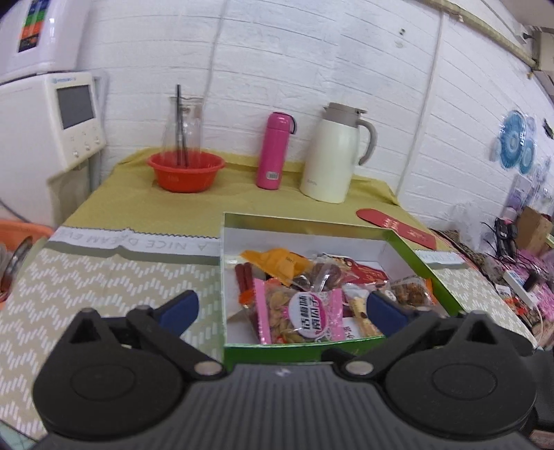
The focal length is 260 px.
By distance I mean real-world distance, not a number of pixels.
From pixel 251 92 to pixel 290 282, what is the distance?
1.756ft

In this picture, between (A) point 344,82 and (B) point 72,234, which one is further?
(A) point 344,82

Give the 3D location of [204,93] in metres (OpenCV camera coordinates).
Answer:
(-0.210, -0.354, 0.577)

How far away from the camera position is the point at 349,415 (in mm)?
43

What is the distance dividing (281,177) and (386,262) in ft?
1.37

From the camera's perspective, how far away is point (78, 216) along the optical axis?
0.36m

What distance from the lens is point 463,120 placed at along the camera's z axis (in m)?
0.76

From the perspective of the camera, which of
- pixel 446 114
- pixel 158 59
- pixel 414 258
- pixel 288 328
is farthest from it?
pixel 446 114

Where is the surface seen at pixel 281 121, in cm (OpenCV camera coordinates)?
(-1.0, -26.8, 59.5)

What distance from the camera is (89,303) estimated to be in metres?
0.23

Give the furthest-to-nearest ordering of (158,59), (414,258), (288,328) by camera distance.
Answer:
(158,59), (414,258), (288,328)

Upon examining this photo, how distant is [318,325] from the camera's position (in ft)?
0.70

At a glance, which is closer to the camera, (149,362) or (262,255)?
(149,362)

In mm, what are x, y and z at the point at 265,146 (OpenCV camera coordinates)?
(-50, -211, 625)

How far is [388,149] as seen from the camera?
2.515 feet

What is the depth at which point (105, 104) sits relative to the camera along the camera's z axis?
0.51m

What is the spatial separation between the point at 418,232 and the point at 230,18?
0.75 m

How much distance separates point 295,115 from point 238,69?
0.20m

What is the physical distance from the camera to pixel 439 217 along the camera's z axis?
965mm

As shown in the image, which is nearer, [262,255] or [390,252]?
[262,255]

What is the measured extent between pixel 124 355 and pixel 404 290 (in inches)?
11.96

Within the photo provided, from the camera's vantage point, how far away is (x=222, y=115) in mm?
620

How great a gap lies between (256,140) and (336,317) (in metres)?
0.56
